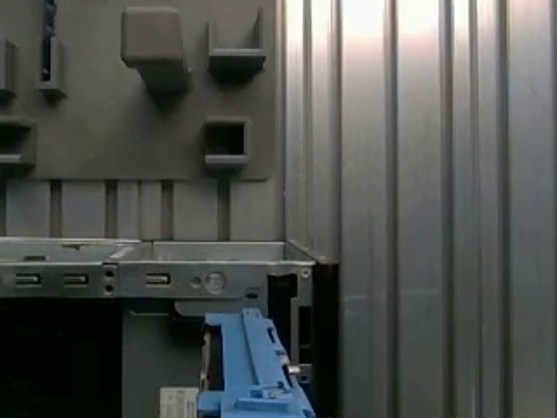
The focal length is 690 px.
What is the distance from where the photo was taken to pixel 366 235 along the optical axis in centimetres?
49.5

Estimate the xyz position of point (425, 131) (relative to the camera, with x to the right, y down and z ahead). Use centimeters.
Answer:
(10.3, -5.5, 49.9)

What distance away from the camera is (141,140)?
1.554 ft

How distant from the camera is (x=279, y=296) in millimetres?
322

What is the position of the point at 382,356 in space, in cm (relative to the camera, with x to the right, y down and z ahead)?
(7.2, 10.3, 49.8)

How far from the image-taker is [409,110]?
49.7 cm

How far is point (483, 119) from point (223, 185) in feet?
0.624

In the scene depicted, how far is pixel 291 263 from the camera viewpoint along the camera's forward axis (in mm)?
325

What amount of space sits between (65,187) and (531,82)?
1.114 feet

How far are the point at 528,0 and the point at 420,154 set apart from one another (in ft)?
0.444

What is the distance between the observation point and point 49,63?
446 mm

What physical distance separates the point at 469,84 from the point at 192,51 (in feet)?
0.649

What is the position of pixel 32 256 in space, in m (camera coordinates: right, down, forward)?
(-0.121, 0.023, 0.329)

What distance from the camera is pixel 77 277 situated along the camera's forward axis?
1.021 feet

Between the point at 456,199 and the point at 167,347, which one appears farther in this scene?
the point at 456,199

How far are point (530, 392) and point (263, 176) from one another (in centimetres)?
24.2

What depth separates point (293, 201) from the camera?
0.490 metres

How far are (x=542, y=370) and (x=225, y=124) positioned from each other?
28.3cm

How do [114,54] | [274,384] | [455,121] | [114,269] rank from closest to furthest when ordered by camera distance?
1. [274,384]
2. [114,269]
3. [114,54]
4. [455,121]

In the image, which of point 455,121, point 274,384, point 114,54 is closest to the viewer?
point 274,384

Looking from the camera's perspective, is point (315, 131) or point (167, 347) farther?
point (315, 131)

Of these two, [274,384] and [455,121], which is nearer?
[274,384]

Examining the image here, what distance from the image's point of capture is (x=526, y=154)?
505mm
